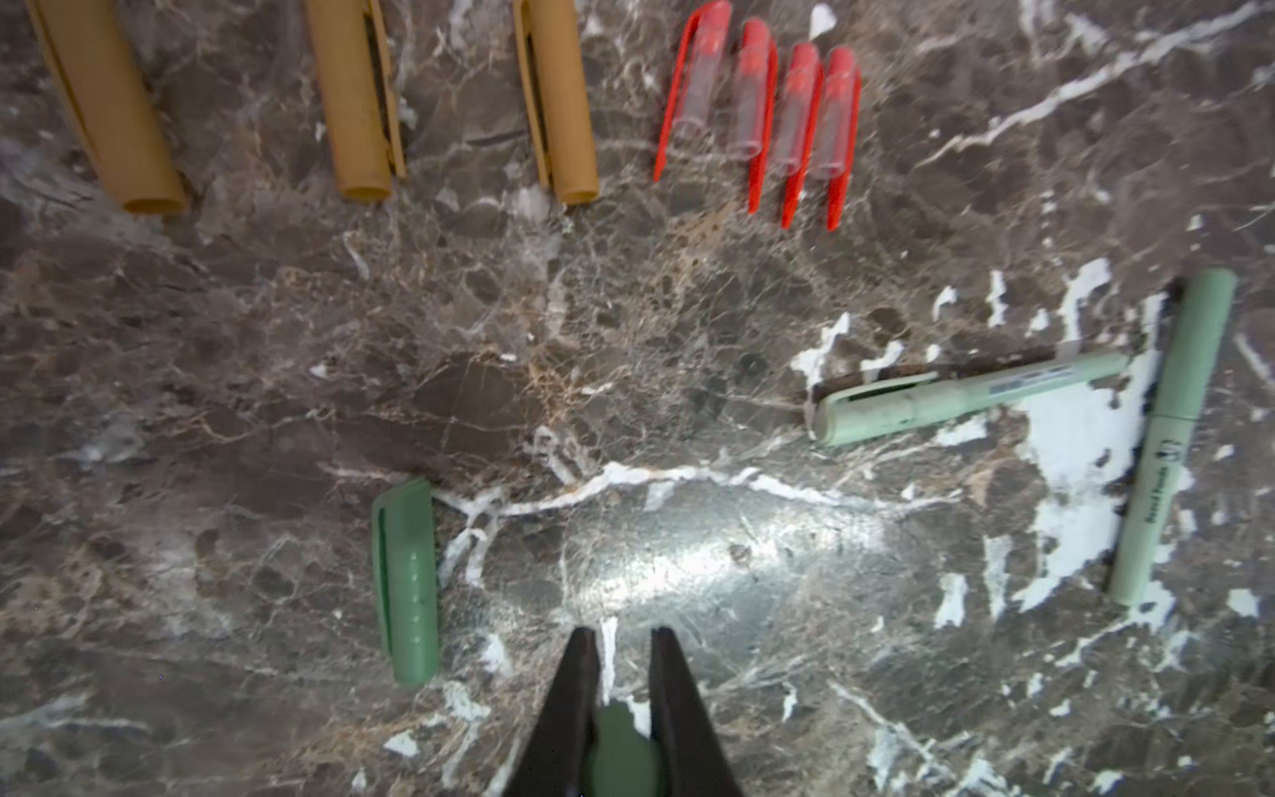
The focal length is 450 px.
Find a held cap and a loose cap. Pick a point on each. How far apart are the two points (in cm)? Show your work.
Held cap: pixel (621, 752), depth ≈ 6.8 cm
Loose cap: pixel (406, 580), depth ≈ 13.1 cm
Offset in the image plane ≈ 6.3 cm
Depth offset = 13.1 - 6.8 = 6.3 cm
Distance = √(offset in the image plane² + depth offset²) = √(6.3² + 6.3²) = 8.9 cm
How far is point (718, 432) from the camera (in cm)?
15.8
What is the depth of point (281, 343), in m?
0.13
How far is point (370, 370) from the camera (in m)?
0.13
